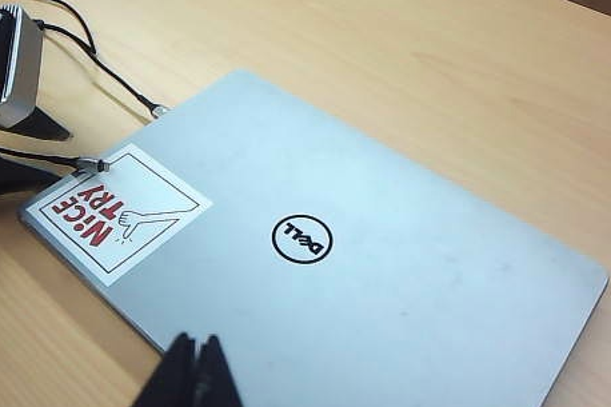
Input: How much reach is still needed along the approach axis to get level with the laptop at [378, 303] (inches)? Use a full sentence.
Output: The approach depth from the fingertips to the laptop at [378, 303] is about 7.7 inches.
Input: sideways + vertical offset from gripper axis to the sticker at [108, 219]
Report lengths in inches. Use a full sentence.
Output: The in-plane displacement from the gripper axis to the sticker at [108, 219] amounts to 3.8 inches left and 7.3 inches down.
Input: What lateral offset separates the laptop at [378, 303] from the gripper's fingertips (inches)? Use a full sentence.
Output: Lining my fingers up with the laptop at [378, 303] takes a sideways move of 3.1 inches right.
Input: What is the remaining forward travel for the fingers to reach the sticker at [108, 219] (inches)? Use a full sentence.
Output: The gripper's remaining advance to be level with the sticker at [108, 219] is 9.9 inches.
